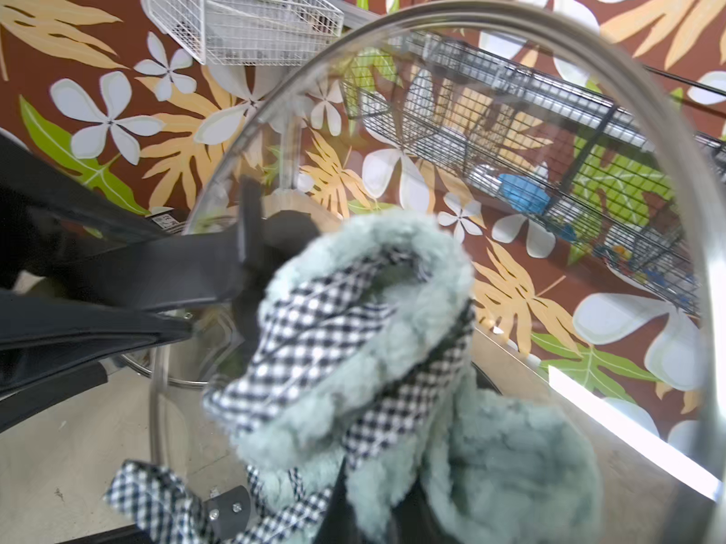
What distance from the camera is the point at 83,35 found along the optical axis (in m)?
0.447

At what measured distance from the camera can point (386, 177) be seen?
679mm

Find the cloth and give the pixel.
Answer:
(362, 367)

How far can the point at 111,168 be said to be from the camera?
56.3 centimetres

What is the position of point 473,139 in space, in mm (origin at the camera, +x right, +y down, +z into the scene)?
(192, -213, 523)

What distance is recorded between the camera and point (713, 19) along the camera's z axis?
31.3cm

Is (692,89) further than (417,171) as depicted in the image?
No

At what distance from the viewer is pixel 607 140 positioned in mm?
406

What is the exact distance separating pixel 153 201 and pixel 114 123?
0.154 meters

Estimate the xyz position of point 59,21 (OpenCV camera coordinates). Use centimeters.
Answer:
(-41.1, -31.6, 42.5)

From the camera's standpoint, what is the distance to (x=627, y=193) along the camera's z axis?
41.5cm

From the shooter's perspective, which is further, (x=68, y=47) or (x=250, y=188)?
(x=68, y=47)

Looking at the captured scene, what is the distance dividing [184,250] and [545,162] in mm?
514

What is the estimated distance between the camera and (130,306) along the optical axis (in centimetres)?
12.1

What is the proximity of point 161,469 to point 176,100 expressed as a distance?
669 mm

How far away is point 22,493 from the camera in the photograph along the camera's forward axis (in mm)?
322

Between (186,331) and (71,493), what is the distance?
35.8 cm

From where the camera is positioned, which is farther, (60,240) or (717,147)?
(717,147)
